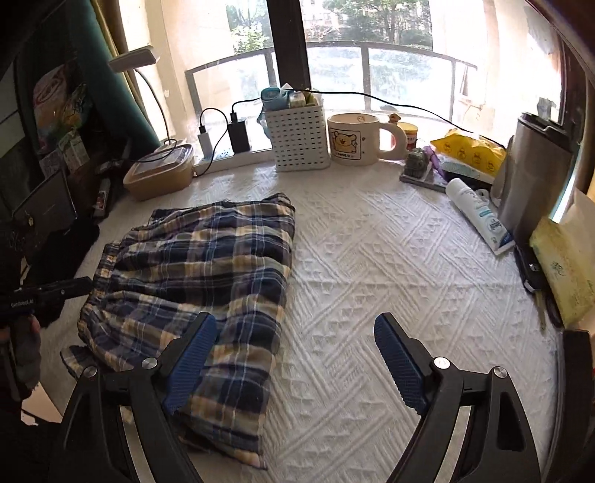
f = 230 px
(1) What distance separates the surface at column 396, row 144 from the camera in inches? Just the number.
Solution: 13.4
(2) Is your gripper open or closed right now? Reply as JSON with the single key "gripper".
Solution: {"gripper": "open"}
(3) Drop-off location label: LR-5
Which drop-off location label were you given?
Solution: The drop-off location label I was given is LR-5.
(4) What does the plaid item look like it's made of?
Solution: It looks like it's made of soft woven fabric.
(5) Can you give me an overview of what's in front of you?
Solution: I'm facing a surface with a textured white cover, with a folded plaid garment lying on the left. Towards the back are a white perforated basket, a mug with an animal face on it and some cables, and on the right are a white tube, a tall grey metallic container and some yellow packaging. Behind it all is a bright window looking out on a railing and trees.
